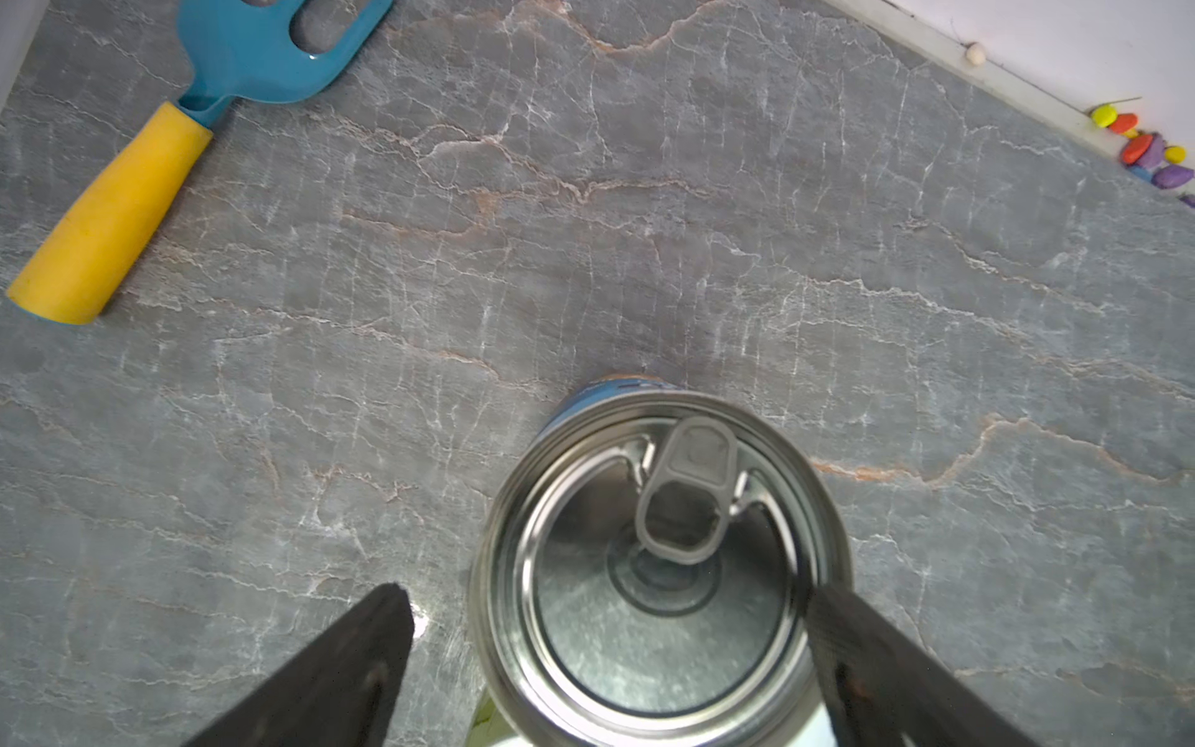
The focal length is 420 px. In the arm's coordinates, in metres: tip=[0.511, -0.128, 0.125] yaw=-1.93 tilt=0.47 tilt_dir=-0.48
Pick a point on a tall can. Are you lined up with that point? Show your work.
Tall can: at (666, 538)
Spot straight below the gripper: (602, 604)
Gap right in the picture: about 0.014 m
Gap up in the picture: about 0.014 m
Picture right, in the arm's axes = (cos(yaw), sin(yaw)) = (cos(-1.93), sin(-1.93)) = (-0.352, -0.936)
Picture up, in the arm's axes = (-sin(yaw), cos(yaw)) = (0.936, -0.352)
Move = gap right * picture right + gap up * picture up = 0.014 * (-0.352, -0.936) + 0.014 * (0.936, -0.352) = (0.008, -0.018) m
Target = tip + move = (0.511, -0.128) + (0.008, -0.018) = (0.519, -0.146) m
Length of the move = sqrt(0.008^2 + (-0.018)^2) = 0.01970 m
Lined up (within 0.02 m)? 0.01970 < 0.02, so yes
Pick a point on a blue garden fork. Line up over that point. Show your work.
Blue garden fork: at (246, 58)
Spot straight below the gripper: (602, 604)
Gap right in the picture: about -0.153 m
Gap up in the picture: about 0.182 m
Picture right, in the arm's axes = (cos(yaw), sin(yaw)) = (cos(-1.93), sin(-1.93)) = (-0.352, -0.936)
Picture up, in the arm's axes = (-sin(yaw), cos(yaw)) = (0.936, -0.352)
Move = gap right * picture right + gap up * picture up = -0.153 * (-0.352, -0.936) + 0.182 * (0.936, -0.352) = (0.224, 0.079) m
Target = tip + move = (0.511, -0.128) + (0.224, 0.079) = (0.735, -0.049) m
Length of the move = sqrt(0.224^2 + 0.079^2) = 0.238 m
Lined up before the move (within 0.02 m)? 0.238 >= 0.02, so no
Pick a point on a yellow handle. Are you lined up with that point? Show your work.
Yellow handle: at (106, 234)
Spot straight below the gripper: (602, 604)
Gap right in the picture: about -0.208 m
Gap up in the picture: about 0.105 m
Picture right, in the arm's axes = (cos(yaw), sin(yaw)) = (cos(-1.93), sin(-1.93)) = (-0.352, -0.936)
Picture up, in the arm's axes = (-sin(yaw), cos(yaw)) = (0.936, -0.352)
Move = gap right * picture right + gap up * picture up = -0.208 * (-0.352, -0.936) + 0.105 * (0.936, -0.352) = (0.171, 0.158) m
Target = tip + move = (0.511, -0.128) + (0.171, 0.158) = (0.682, 0.030) m
Length of the move = sqrt(0.171^2 + 0.158^2) = 0.233 m
Lined up (within 0.02 m)? 0.233 >= 0.02, so no
